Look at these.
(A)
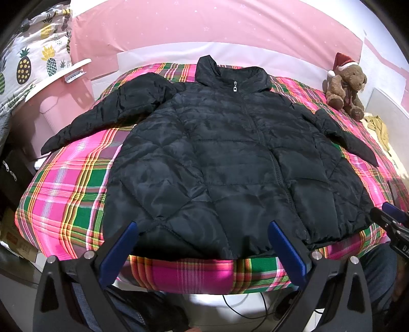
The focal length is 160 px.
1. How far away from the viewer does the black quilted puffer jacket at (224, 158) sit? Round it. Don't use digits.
Twenty-four centimetres.
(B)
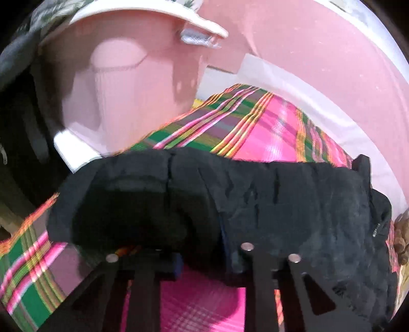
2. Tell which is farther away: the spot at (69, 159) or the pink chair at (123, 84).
The spot at (69, 159).
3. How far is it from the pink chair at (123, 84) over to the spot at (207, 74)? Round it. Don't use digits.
Sixty-six centimetres.
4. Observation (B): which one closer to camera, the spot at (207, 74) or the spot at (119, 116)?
The spot at (119, 116).
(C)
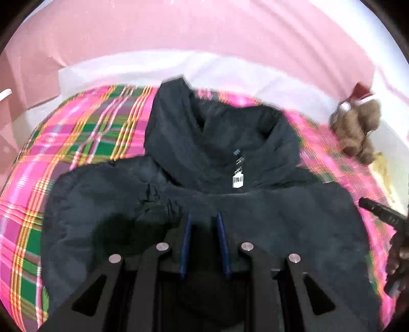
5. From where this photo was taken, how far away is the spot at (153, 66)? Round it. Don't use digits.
Forty-six centimetres.
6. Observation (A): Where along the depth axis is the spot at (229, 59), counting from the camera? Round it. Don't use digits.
Seventy-three centimetres.
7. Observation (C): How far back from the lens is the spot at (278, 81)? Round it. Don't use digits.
Fifty-two centimetres.
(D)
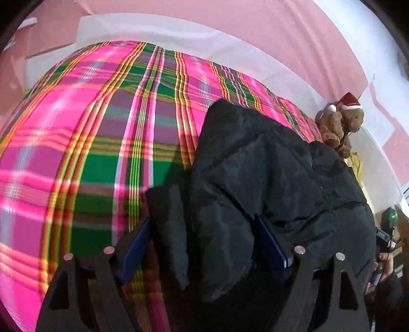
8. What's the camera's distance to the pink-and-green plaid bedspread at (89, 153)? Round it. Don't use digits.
Thirteen centimetres.
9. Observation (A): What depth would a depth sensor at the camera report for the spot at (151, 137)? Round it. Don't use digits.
Twenty-five centimetres.
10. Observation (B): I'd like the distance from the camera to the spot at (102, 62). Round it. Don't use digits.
Fourteen centimetres.
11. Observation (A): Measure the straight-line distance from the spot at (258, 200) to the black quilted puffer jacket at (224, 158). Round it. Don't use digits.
Eight centimetres.
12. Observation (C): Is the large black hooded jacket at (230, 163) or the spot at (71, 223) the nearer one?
The spot at (71, 223).
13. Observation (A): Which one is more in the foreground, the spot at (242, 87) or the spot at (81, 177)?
The spot at (81, 177).
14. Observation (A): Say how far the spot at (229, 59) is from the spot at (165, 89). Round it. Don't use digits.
Sixty-four centimetres.
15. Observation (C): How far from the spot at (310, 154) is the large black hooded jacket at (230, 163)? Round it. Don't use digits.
Thirty-six centimetres.
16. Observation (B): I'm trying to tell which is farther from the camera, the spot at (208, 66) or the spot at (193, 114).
The spot at (208, 66).
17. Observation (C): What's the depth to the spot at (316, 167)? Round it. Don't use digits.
Thirty-six centimetres.
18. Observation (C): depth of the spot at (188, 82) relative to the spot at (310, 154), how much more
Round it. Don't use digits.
Eleven centimetres.
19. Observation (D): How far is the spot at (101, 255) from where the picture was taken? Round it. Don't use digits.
Six centimetres.
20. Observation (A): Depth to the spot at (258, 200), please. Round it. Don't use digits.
Nineteen centimetres.
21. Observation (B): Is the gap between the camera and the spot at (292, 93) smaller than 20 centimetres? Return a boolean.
False
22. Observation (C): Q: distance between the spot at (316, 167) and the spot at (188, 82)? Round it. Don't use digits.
Fifty-three centimetres.
